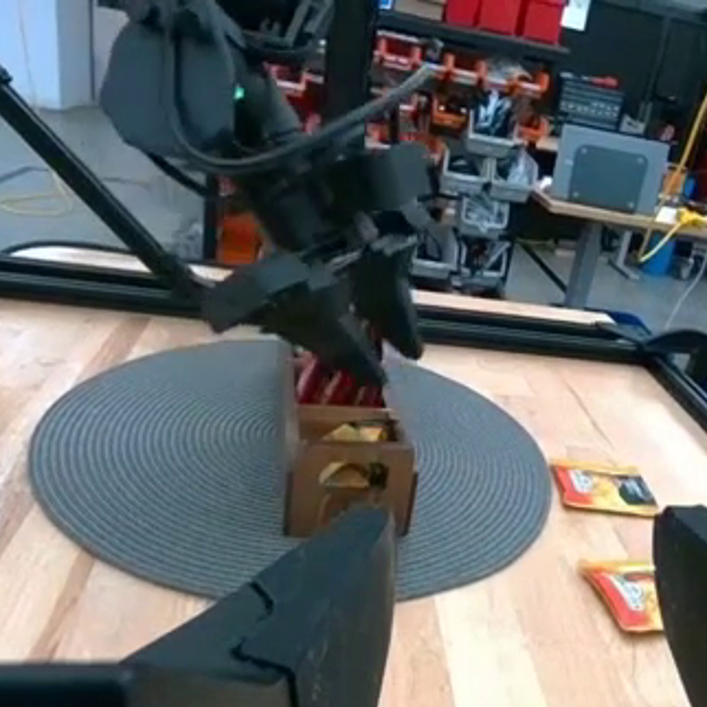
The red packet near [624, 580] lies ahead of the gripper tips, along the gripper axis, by 0.28 m.
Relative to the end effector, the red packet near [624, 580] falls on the right.
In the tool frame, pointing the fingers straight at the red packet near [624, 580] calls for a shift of 0.09 m right and 0.21 m down.
